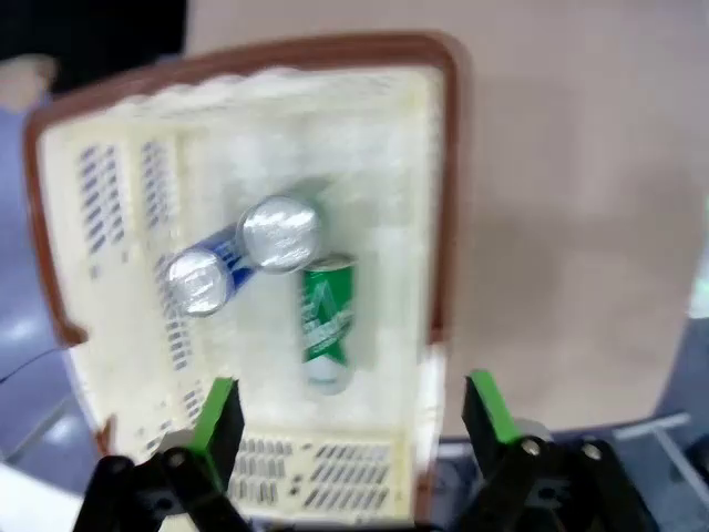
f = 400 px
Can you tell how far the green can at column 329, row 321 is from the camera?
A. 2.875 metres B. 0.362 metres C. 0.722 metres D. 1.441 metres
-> B. 0.362 metres
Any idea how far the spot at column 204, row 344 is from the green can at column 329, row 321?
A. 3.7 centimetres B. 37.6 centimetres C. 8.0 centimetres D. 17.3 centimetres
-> D. 17.3 centimetres
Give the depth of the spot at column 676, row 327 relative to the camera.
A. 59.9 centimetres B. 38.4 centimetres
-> B. 38.4 centimetres
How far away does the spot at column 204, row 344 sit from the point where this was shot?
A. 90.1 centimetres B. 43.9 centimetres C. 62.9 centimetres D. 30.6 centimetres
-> B. 43.9 centimetres
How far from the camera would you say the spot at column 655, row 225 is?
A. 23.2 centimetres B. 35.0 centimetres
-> B. 35.0 centimetres
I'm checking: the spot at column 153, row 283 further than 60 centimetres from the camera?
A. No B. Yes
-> A. No
